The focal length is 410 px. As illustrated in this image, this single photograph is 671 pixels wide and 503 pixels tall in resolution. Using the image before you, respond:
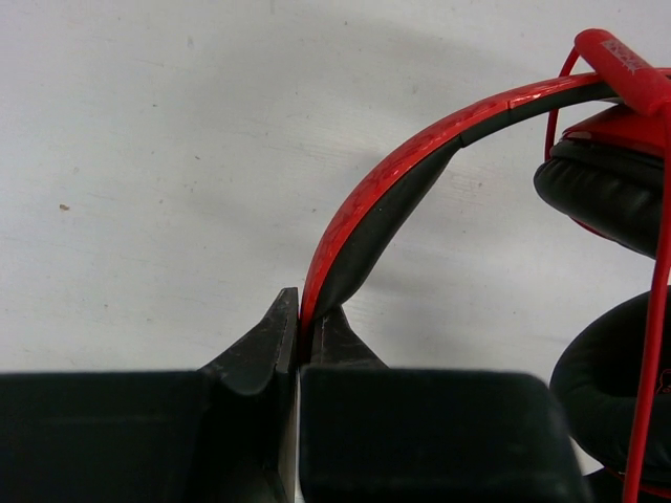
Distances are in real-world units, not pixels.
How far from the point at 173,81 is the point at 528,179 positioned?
28.2 centimetres

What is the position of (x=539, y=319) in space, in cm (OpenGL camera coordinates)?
(17.8, -5.3, -34.4)

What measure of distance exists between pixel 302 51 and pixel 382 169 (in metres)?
0.228

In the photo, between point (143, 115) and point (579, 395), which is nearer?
point (579, 395)

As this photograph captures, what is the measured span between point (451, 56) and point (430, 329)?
214mm

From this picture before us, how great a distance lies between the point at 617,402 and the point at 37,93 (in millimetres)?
384

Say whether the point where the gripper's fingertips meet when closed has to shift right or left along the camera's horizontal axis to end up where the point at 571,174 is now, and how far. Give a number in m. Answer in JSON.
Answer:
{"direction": "right", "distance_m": 0.081}

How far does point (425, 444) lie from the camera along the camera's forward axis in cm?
3.1

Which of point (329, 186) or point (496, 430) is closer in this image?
point (496, 430)

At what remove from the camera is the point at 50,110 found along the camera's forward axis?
294 millimetres

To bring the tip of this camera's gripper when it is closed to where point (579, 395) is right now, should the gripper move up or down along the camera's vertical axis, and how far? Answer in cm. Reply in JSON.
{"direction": "down", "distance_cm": 3.8}

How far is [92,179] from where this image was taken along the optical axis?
0.994 feet

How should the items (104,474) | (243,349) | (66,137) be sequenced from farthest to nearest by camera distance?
(66,137) → (243,349) → (104,474)

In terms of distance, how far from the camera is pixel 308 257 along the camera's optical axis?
0.323 m

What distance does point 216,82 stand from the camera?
11.77 inches

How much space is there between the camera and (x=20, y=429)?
3.2 centimetres

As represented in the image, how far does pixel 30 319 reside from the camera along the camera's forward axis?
12.40 inches

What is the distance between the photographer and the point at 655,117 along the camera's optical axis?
10.8 cm

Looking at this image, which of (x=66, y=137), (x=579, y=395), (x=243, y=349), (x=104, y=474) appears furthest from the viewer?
(x=66, y=137)

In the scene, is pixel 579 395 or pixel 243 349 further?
pixel 579 395

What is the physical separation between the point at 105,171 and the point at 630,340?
332 mm

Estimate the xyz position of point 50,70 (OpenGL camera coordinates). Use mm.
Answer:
(-197, 132, -290)

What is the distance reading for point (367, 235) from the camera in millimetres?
114

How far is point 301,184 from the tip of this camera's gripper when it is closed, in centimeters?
18.0

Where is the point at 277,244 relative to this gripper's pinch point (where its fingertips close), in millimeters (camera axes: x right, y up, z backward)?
(-34, 25, -170)

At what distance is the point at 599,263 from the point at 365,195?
31.6 centimetres

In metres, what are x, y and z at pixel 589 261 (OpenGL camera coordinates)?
(0.218, -0.005, -0.339)
